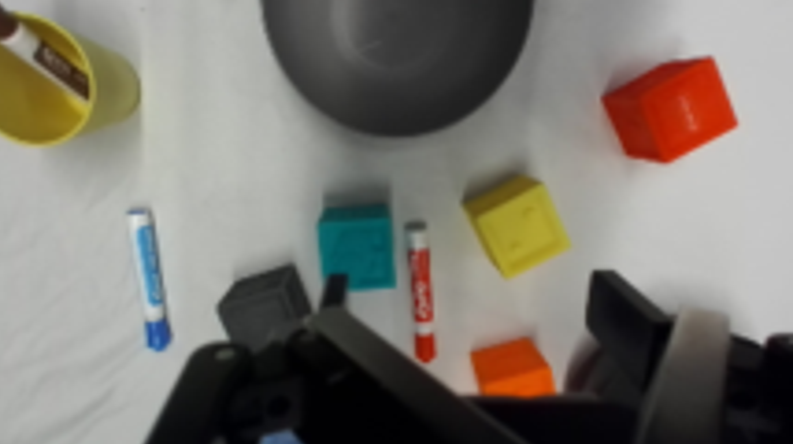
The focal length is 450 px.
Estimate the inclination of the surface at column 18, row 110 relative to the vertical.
11 degrees
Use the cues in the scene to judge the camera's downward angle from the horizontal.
76 degrees
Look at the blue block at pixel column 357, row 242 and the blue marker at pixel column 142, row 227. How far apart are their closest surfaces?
14 cm
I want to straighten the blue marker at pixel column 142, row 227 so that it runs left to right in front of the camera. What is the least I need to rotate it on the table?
89 degrees
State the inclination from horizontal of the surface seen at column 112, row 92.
82 degrees
